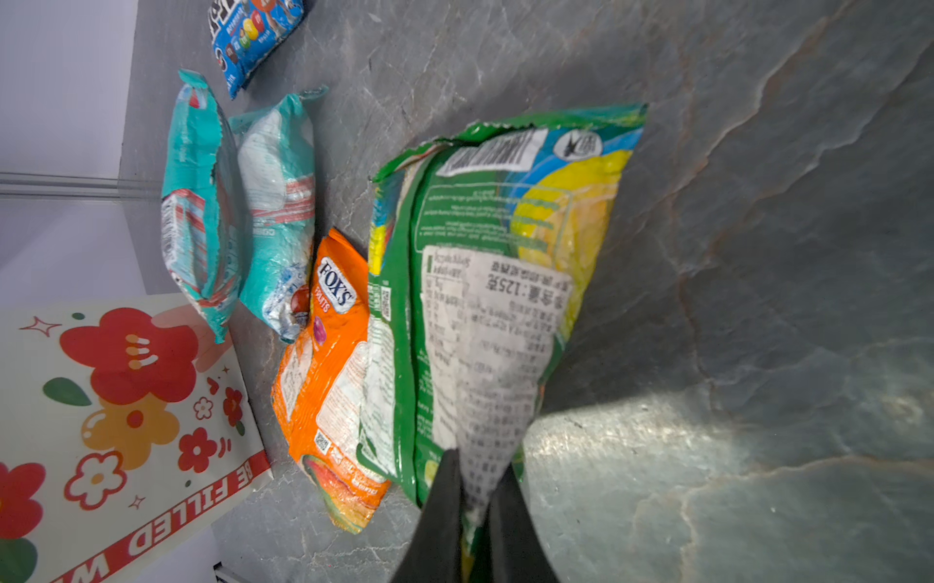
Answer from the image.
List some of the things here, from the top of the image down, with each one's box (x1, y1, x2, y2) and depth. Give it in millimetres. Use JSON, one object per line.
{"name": "blue snack bag", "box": [210, 0, 305, 99], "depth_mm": 215}
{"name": "blue snack bag", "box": [161, 70, 246, 343], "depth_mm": 173}
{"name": "blue snack bag", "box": [231, 87, 327, 343], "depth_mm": 187}
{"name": "orange candy bag", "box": [272, 229, 390, 533], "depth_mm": 193}

